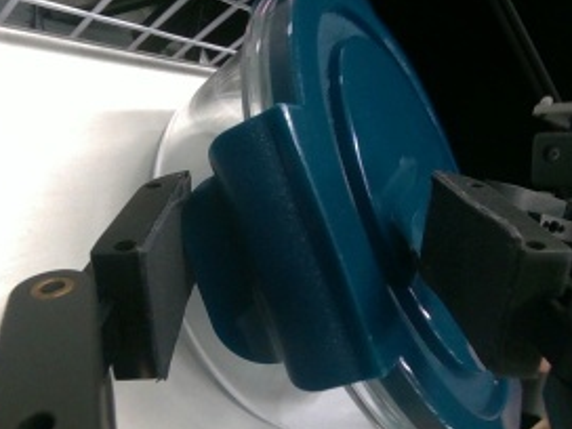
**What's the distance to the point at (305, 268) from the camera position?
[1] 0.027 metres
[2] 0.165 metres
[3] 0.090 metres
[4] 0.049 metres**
[3]

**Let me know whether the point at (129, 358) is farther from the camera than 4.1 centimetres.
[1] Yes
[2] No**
[1]

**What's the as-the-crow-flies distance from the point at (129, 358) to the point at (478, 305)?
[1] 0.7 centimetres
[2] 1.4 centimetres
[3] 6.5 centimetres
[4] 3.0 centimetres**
[3]

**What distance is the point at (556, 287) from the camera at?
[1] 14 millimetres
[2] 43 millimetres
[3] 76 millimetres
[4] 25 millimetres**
[3]

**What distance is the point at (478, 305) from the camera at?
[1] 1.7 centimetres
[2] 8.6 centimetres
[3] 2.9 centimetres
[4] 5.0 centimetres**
[2]

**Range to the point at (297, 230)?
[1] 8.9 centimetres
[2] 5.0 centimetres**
[1]

